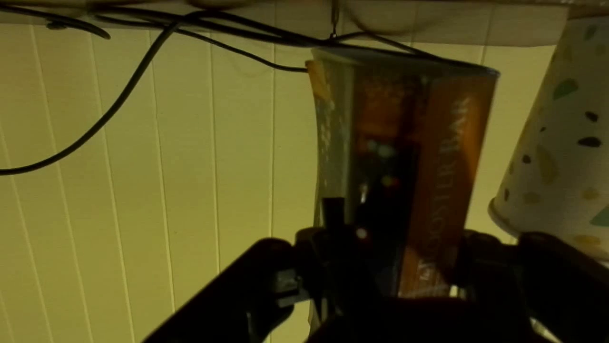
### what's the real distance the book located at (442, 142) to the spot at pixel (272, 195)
~393 millimeters.

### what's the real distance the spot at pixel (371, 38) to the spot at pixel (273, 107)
~149 millimeters.

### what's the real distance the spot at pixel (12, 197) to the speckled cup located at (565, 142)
~715 millimeters.

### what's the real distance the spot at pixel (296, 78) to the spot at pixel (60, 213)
~438 millimeters.

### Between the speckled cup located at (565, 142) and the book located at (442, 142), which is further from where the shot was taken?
The speckled cup.

